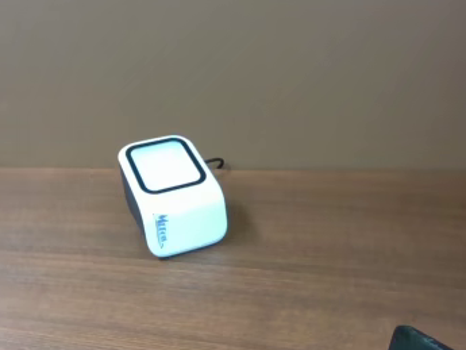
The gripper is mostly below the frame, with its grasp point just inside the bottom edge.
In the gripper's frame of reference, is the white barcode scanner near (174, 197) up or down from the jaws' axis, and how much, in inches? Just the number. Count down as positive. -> 4.9
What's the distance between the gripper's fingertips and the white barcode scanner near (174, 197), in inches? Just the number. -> 13.7
